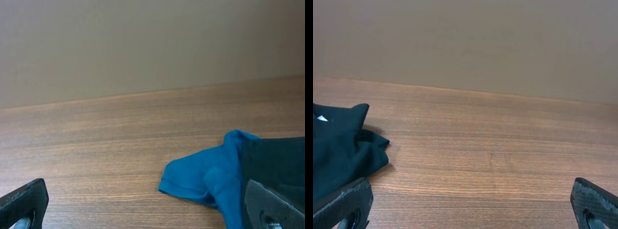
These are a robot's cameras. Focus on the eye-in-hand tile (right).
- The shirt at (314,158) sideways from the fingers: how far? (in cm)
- left 20.2 centimeters
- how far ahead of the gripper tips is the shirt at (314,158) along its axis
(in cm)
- around 13.7 centimeters
